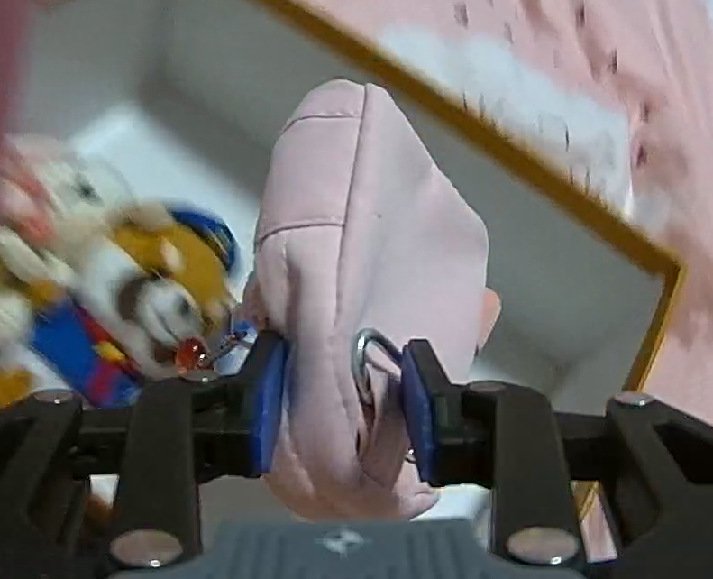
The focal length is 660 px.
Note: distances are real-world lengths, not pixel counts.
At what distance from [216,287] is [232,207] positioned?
0.293ft

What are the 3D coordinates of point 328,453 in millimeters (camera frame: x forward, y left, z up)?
(128, 5, -32)

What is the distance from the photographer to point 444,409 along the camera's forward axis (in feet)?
0.350

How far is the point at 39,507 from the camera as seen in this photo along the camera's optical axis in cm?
6.7

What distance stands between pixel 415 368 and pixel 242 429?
0.037 meters

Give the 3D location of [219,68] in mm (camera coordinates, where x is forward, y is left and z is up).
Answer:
(346, 74, 117)

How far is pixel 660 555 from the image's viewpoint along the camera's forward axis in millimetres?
57

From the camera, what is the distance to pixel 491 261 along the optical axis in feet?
1.072

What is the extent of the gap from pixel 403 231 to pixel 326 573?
4.26 inches

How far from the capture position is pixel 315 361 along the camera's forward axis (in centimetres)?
12.9

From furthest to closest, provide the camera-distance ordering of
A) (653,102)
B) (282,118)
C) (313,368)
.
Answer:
(653,102), (282,118), (313,368)

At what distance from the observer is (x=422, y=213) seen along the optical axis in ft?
0.537

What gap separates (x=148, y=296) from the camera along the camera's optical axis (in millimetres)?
263

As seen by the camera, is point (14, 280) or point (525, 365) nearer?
point (14, 280)

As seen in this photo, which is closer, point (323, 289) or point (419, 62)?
point (323, 289)

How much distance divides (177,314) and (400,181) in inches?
5.47

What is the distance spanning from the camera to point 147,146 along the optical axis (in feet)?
1.184

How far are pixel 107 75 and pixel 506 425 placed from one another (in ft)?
0.940

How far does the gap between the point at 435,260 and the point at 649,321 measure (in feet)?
0.543

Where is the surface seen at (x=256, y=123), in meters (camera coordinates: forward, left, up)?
(0.361, 0.055, 0.090)

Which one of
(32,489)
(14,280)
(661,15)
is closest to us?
(32,489)

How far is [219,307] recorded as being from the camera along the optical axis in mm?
277

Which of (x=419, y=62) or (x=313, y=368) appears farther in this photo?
(x=419, y=62)
